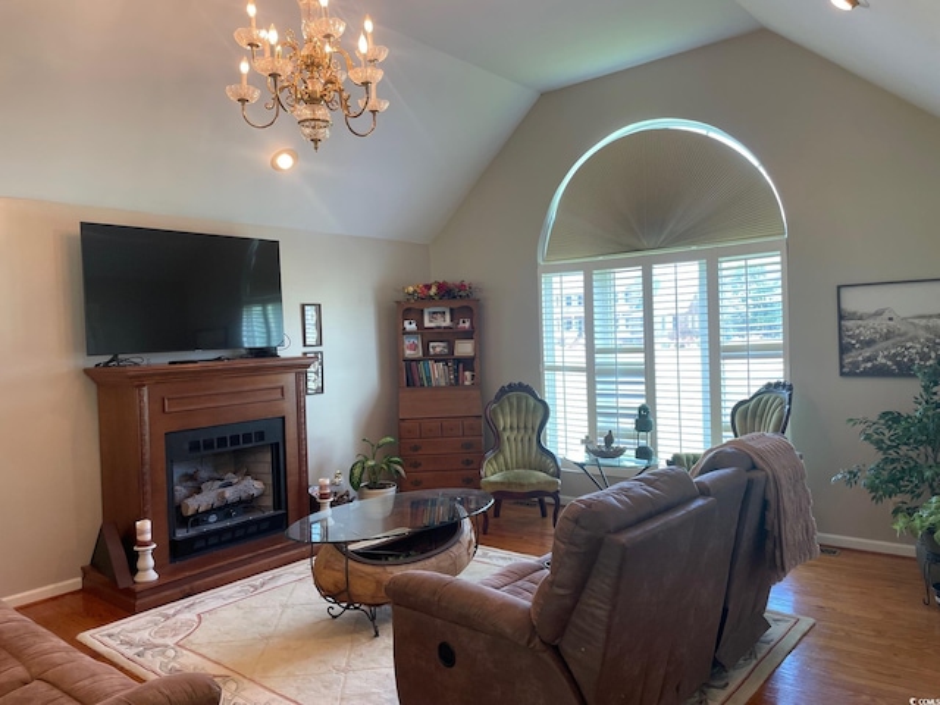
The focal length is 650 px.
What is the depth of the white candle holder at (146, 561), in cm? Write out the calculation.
Edge pixels: (143, 545), (146, 583)
Actual size ~ 23.2 cm
Size in pixels = sqrt((146 - 143)**2 + (583 - 545)**2) = 38 px
Depth = focal length * actual size / size in pixels = 650 * 23.2 / 38 = 396.8 cm
